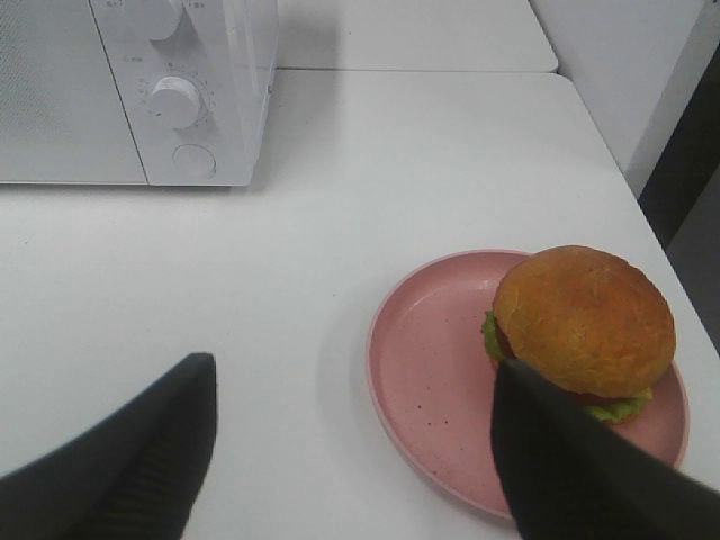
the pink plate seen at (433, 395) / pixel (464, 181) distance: 239 mm
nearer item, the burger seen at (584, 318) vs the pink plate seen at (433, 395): the burger
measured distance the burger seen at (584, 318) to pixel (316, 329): 190 mm
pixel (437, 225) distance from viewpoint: 495 mm
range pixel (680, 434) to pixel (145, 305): 367 mm
